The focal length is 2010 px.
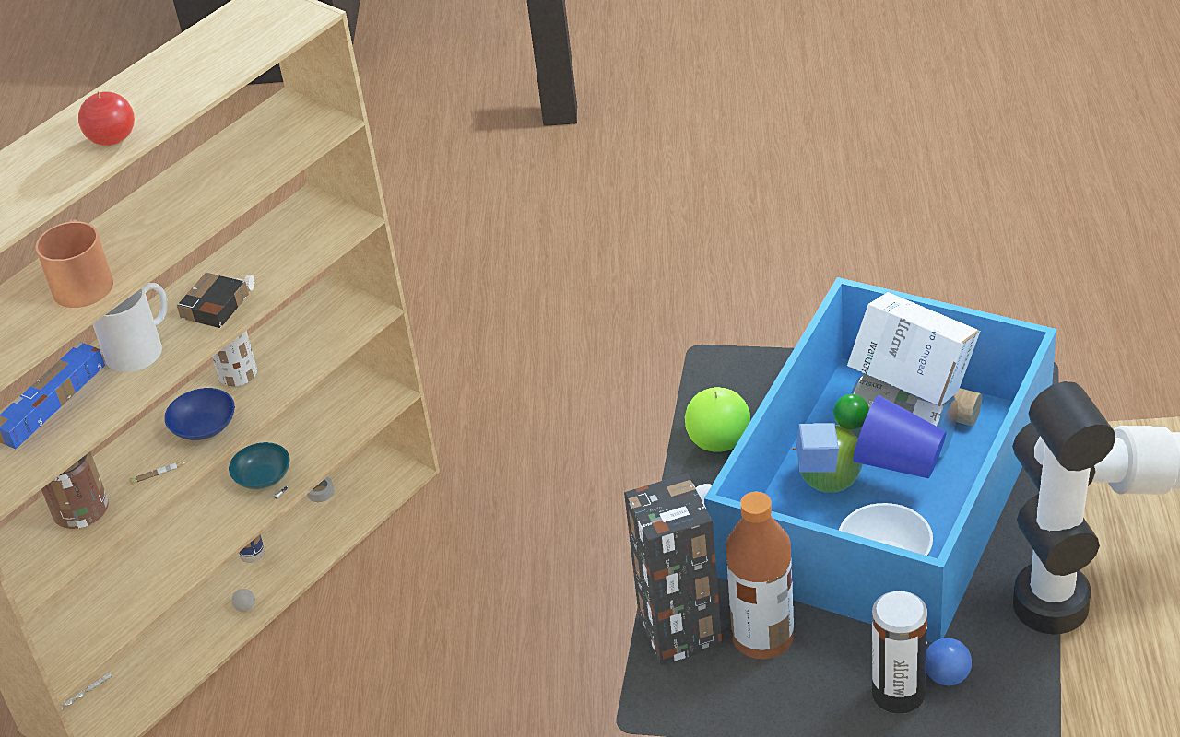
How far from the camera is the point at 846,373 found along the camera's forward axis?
2.385 meters

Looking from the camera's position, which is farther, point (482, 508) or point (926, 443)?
point (482, 508)

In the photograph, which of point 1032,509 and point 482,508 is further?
point 482,508

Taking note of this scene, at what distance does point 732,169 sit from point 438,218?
0.624 metres

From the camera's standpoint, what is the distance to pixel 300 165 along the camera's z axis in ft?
9.954

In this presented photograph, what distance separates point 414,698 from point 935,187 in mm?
1588

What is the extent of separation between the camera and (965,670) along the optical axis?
2.012 m

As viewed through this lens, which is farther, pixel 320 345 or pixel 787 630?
pixel 320 345

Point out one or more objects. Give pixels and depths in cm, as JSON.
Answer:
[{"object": "bottle", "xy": [760, 580], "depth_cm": 200.2}, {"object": "can", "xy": [899, 651], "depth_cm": 194.6}]

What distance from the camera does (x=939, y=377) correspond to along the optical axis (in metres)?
2.194

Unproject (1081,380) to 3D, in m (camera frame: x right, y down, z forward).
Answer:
(0.894, 0.023, 3.653)

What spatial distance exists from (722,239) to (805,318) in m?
0.294

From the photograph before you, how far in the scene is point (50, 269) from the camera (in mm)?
2792

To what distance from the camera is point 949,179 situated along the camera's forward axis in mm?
4123

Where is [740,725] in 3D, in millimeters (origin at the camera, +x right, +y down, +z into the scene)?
(152, 360, 2025)

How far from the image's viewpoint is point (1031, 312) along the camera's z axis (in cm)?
380.1

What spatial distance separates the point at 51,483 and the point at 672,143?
5.795 feet

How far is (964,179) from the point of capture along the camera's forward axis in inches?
162.13
